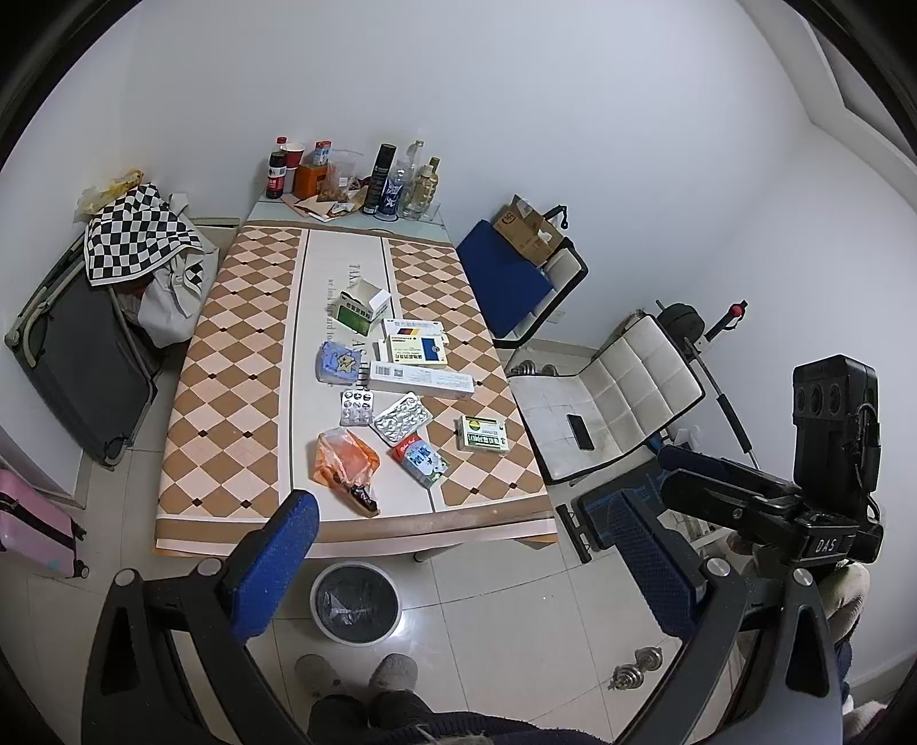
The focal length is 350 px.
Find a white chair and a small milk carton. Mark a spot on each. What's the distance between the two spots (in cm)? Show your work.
White chair: at (608, 413), depth ≈ 117.7 cm
Small milk carton: at (420, 460), depth ≈ 52.3 cm
Gap in the image plane ≈ 59.0 cm
Depth gap = 117.7 - 52.3 = 65.4 cm
Distance = sqrt(gap in the image plane^2 + depth gap^2) = sqrt(59.0^2 + 65.4^2) = 88.1 cm
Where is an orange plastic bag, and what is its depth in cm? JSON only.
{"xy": [343, 462], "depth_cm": 46.1}
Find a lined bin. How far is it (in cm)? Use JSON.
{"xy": [354, 599], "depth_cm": 83.9}
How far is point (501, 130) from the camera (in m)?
0.946
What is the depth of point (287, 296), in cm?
63.5
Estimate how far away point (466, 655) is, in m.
0.921
